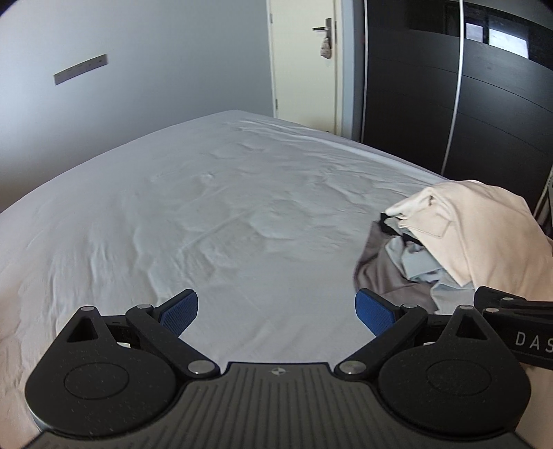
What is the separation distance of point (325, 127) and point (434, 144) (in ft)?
3.090

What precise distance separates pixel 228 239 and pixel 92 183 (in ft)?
2.150

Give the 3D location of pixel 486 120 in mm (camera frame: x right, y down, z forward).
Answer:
(1162, -606, 984)

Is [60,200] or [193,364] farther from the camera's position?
[60,200]

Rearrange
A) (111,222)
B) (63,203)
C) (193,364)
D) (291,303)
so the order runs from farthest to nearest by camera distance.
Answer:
(63,203) > (111,222) > (291,303) > (193,364)

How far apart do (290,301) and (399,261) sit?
0.185m

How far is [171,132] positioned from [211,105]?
3.554ft

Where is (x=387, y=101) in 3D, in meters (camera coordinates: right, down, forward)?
(0.745, -0.875, 1.486)

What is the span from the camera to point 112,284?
39.3 centimetres

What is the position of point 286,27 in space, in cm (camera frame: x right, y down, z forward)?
(6.6, -175.3, 172.5)

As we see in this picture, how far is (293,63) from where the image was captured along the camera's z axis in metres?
1.901

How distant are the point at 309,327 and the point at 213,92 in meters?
2.140

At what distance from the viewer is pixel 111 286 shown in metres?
0.390

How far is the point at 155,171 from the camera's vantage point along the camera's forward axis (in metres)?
0.736

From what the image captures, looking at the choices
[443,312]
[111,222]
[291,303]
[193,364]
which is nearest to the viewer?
[193,364]

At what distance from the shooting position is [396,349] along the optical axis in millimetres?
68

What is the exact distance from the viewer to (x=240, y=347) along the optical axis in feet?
1.017

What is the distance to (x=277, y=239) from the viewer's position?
470 mm

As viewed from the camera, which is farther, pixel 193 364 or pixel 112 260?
pixel 112 260

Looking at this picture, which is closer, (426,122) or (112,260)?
(112,260)

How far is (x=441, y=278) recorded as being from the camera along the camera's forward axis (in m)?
0.304

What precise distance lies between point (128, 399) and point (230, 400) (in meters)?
0.025

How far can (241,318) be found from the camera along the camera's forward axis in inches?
13.61
